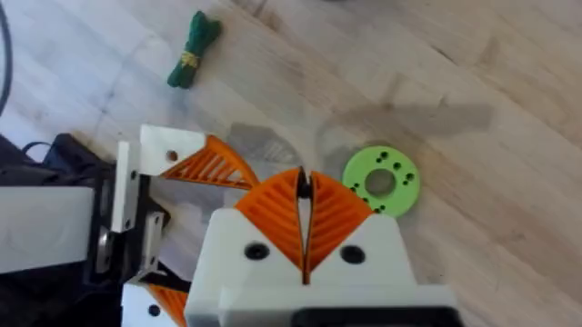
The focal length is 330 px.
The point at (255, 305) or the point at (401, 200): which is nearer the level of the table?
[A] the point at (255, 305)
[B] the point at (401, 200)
B
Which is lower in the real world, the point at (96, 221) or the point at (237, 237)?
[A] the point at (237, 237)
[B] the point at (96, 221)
B
